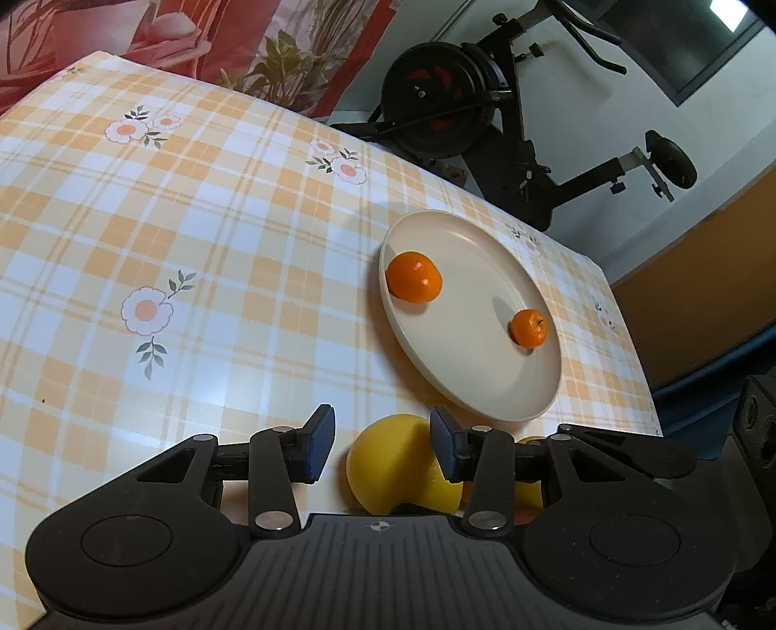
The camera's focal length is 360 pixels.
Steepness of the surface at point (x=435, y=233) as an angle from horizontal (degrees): 34 deg
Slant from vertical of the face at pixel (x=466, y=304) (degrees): 87 deg
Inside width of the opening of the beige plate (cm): 18.4 cm
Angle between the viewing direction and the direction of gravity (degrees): 44 deg
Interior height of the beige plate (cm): 2.1 cm
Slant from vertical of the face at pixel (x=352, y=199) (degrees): 90 deg
